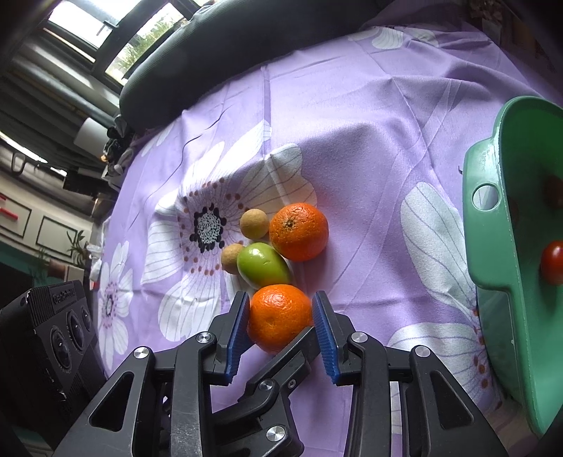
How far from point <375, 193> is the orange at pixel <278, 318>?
0.106 m.
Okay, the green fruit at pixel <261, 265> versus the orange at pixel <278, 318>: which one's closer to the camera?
The orange.
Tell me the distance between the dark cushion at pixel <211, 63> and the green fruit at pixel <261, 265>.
0.496 m.
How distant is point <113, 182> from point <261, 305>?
0.782 m.
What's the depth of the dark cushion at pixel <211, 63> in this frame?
0.358 m.
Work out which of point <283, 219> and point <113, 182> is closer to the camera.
Point <283, 219>.
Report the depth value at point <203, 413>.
0.044 m.
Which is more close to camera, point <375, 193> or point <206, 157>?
Point <375, 193>.
